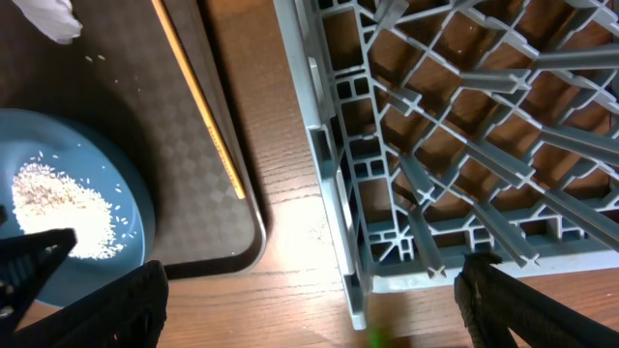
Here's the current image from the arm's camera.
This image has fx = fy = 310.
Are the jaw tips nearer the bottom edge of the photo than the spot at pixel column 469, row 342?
No.
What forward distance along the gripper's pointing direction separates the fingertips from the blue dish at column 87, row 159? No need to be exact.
Around 214mm forward.
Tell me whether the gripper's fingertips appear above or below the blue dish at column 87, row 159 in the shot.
The gripper's fingertips appear below the blue dish at column 87, row 159 in the shot.
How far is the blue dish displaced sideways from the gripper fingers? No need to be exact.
220mm to the left, roughly.
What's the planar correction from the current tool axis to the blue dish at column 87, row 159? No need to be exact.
Move 220mm to the left and 46mm down.
